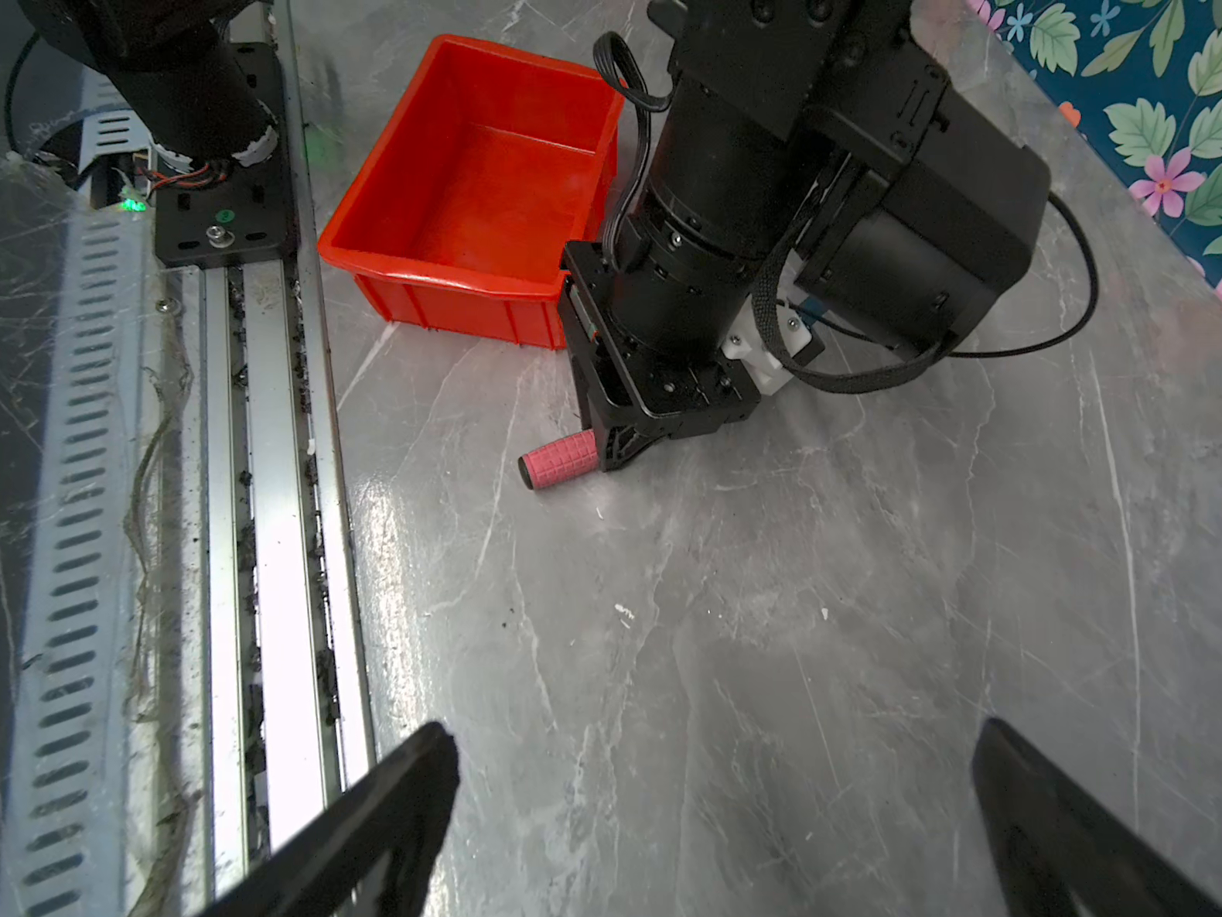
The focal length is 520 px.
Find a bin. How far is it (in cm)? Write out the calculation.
Position in the image: (496, 186)
Edge pixels: (430, 328), (518, 49)
Size in the image = sqrt((518 - 430)**2 + (328 - 49)**2) = 293 px
Physical size ~ 20.5 cm
Depth = focal length * physical size / size in the image = 520 * 20.5 / 293 = 36.4 cm
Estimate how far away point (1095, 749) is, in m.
0.30
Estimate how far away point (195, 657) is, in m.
0.25
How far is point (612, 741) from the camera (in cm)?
26.6
